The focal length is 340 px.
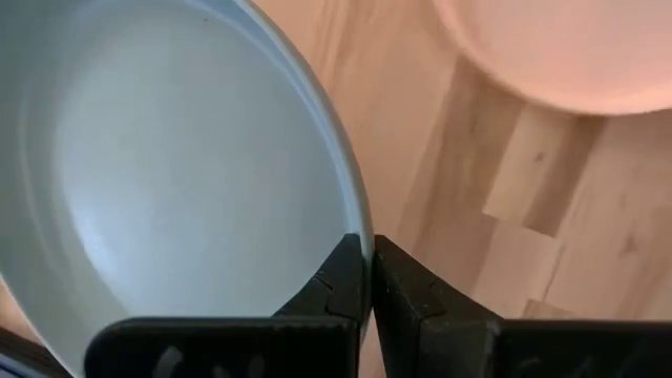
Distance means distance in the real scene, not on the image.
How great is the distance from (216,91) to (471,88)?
0.479 ft

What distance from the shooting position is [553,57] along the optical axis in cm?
18.7

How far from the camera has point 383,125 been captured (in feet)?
0.686

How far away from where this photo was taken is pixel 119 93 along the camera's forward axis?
136 mm

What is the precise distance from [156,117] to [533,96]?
0.185 metres

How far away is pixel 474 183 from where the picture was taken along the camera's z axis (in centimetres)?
20.3

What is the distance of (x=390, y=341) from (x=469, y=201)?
0.477 ft

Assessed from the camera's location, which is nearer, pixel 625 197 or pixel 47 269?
pixel 47 269

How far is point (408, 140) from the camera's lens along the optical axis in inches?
8.16

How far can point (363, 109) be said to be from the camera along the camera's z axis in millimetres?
210

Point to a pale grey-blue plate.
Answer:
[177,167]

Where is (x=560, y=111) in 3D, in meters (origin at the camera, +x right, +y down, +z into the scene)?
(0.125, -0.045, 0.190)

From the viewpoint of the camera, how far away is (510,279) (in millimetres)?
205

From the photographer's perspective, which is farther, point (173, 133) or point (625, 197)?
point (625, 197)

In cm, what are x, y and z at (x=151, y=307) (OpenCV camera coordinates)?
(-8.8, 5.4, 15.9)

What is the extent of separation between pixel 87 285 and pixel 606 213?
0.280 meters

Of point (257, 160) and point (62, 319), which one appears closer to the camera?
point (257, 160)

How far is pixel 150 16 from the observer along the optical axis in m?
0.119
